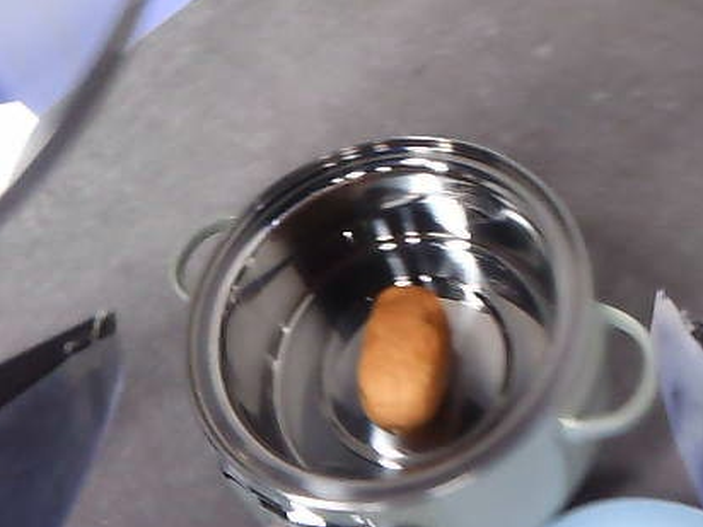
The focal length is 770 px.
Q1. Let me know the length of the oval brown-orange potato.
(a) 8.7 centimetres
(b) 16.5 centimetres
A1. (a)

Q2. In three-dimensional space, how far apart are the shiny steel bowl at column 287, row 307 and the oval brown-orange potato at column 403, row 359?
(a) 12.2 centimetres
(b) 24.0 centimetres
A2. (a)

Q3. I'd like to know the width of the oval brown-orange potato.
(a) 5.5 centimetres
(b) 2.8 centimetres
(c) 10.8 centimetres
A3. (a)

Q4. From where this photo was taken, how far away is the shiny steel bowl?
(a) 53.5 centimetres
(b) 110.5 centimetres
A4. (a)

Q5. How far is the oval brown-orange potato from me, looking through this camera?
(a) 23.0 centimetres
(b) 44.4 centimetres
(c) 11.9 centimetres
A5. (b)

